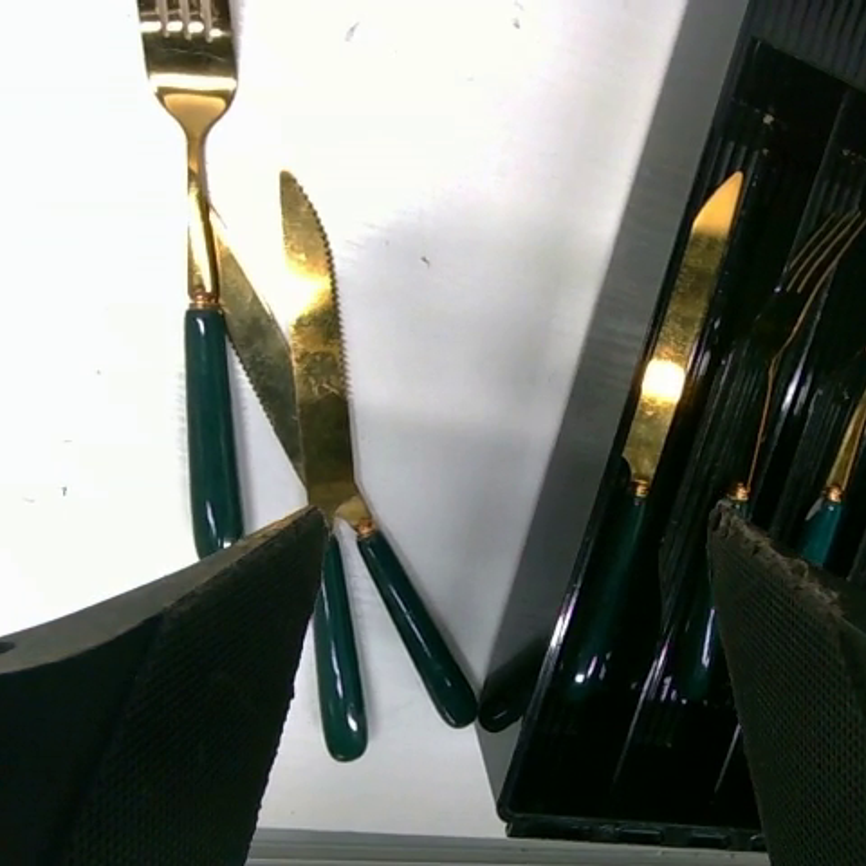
Compute the distance between the fingertips and the fork at (186, 35). (in inches) Digits only.
=> 6.6
